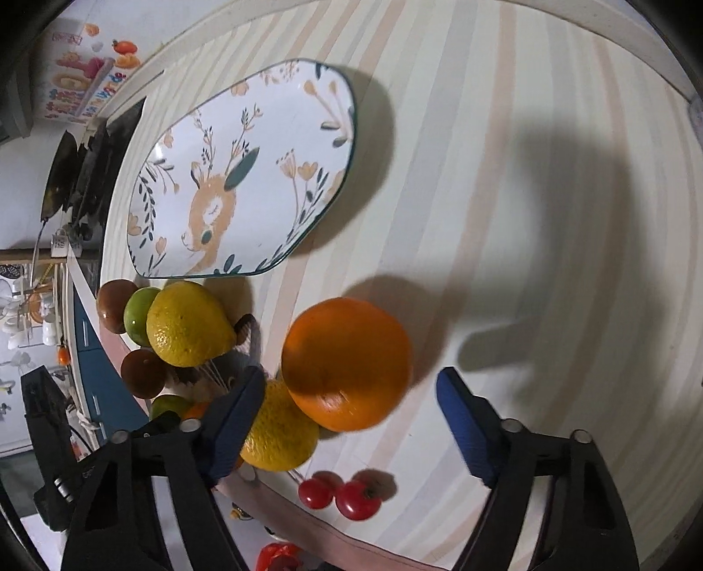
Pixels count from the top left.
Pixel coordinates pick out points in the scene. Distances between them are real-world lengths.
Input: What is the Euclidean distance between pixel <295, 491> and pixel <147, 388>?
Output: 18.1 cm
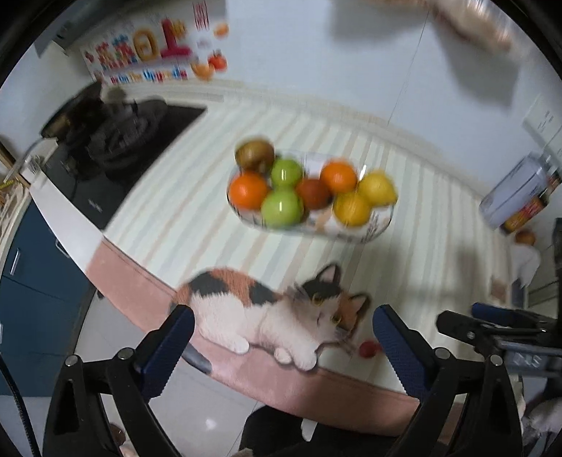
Input: What is the Euclidean distance between pixel <243, 385> and pixel <177, 379>?
Output: 94.5 cm
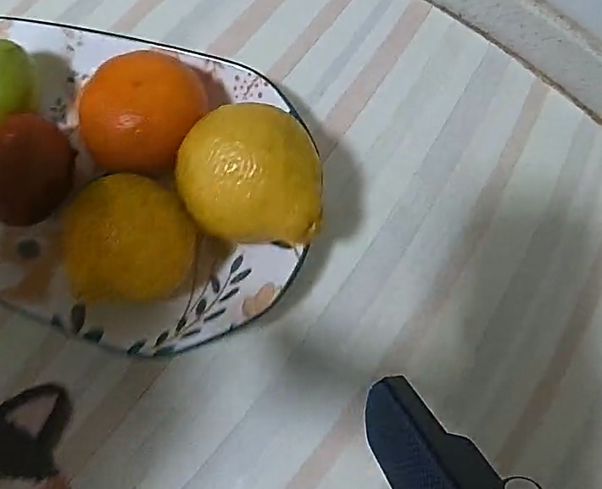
Input: What is the Euclidean distance between pixel <192, 394> and pixel <37, 1>?
Output: 28.0 cm
